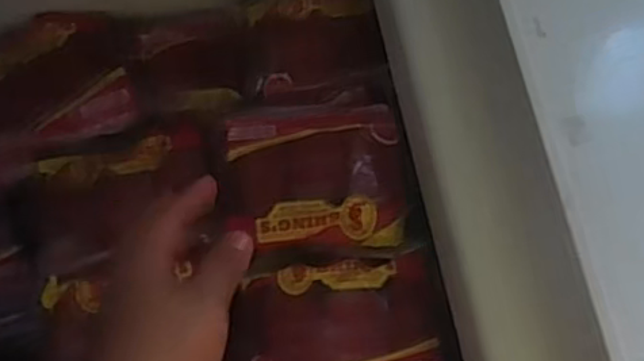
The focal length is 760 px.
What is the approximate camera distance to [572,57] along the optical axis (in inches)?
21.03

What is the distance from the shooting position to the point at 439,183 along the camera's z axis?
444 millimetres

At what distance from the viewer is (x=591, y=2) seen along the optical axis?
1.835 ft

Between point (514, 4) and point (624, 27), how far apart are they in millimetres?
184

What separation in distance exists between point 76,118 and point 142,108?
0.046 metres

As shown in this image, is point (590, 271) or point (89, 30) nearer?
point (590, 271)

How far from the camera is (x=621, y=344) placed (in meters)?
0.344

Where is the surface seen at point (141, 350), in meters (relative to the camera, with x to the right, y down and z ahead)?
(-0.080, 0.075, 0.333)

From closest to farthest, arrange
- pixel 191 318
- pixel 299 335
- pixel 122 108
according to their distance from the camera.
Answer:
pixel 191 318, pixel 299 335, pixel 122 108

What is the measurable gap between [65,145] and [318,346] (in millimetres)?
232

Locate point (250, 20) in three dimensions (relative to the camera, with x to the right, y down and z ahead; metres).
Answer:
(-0.052, -0.117, 0.557)

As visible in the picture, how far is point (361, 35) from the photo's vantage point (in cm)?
54.0

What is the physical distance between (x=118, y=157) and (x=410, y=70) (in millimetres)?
209

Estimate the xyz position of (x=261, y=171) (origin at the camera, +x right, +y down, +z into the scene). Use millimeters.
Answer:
(-40, -6, 495)

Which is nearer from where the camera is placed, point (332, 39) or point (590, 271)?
point (590, 271)

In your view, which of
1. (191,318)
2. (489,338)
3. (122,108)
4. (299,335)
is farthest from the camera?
(122,108)

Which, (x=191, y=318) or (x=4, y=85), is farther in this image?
(x=4, y=85)

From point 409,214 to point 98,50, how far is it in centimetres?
25.2

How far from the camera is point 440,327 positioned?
466mm

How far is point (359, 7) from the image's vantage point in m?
0.545

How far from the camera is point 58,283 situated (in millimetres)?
498

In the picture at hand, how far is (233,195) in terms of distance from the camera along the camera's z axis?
50.1cm

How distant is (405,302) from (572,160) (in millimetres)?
146
